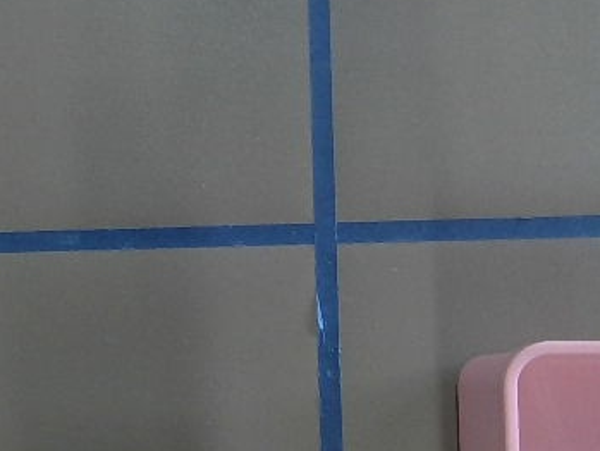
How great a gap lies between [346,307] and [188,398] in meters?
0.08

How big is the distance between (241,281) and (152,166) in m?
0.07

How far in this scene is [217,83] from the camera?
37.8cm

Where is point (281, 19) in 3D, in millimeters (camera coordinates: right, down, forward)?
(-9, -98, 383)

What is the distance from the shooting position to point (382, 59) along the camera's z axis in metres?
0.38

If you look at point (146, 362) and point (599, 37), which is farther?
point (599, 37)

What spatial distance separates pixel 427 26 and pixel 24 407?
259 mm

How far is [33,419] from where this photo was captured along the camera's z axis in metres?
0.36

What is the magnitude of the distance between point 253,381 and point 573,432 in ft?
0.47

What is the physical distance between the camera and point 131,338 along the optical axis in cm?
36.3

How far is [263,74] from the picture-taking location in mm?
380

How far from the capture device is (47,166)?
0.37 m

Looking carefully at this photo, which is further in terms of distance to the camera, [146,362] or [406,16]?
[406,16]

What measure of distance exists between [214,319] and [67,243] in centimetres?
7.8

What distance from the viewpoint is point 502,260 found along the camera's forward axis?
0.38 m

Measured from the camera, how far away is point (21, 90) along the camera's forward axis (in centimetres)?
37.3

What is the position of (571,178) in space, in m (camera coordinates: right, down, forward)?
(0.123, -0.021, 0.381)

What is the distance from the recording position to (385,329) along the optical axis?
1.212 feet

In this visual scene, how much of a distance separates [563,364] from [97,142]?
236 mm

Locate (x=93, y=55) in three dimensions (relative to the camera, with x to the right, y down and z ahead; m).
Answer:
(-0.099, -0.082, 0.377)
